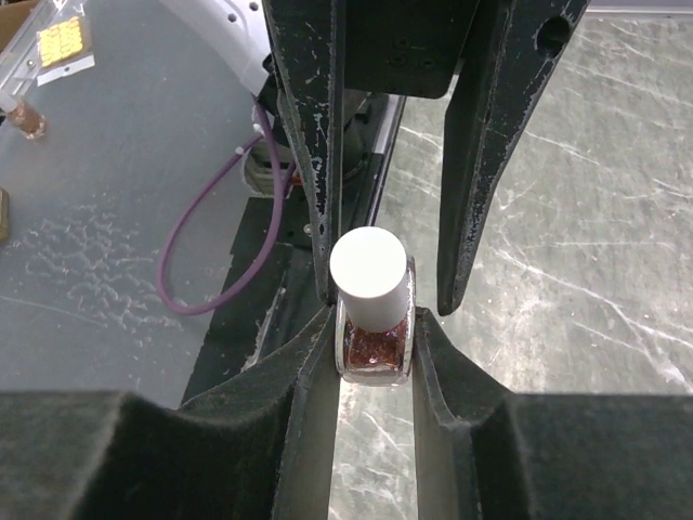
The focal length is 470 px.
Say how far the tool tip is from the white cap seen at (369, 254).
56 millimetres
